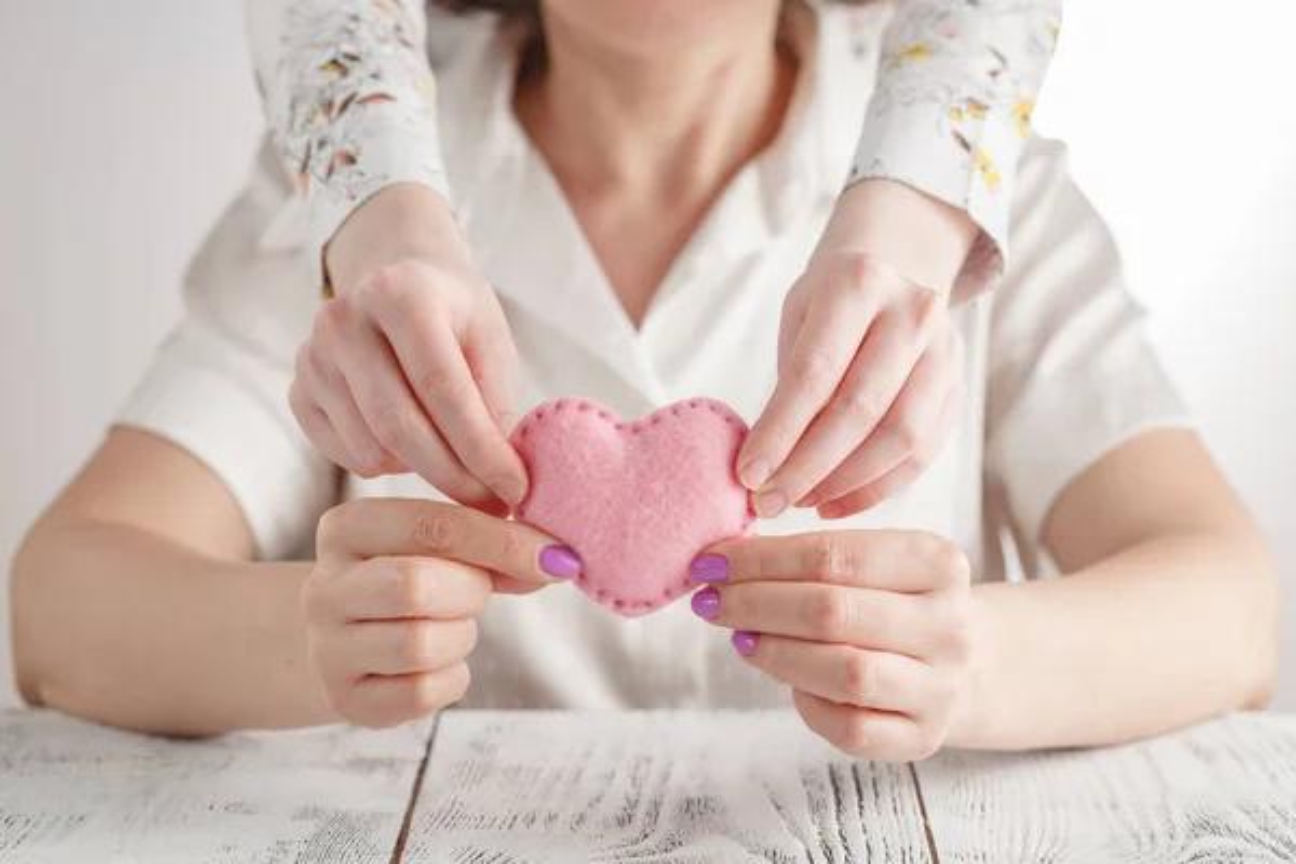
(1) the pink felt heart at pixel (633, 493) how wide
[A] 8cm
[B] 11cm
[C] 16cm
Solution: [A] 8cm
